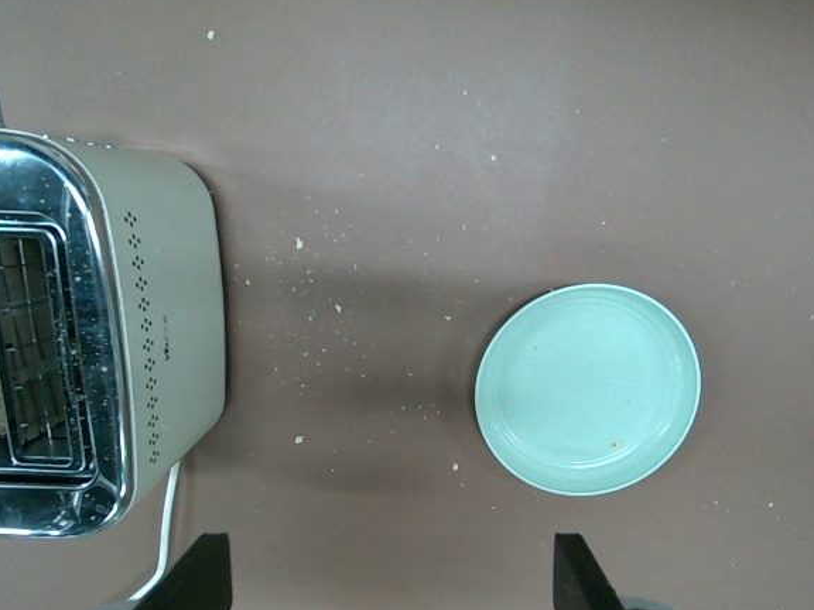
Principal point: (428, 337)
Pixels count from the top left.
The toaster's position minus the fingertip position, in camera axes x right, y down, z forward, units of m: what is it?
Answer:
(-0.178, -0.060, 0.147)
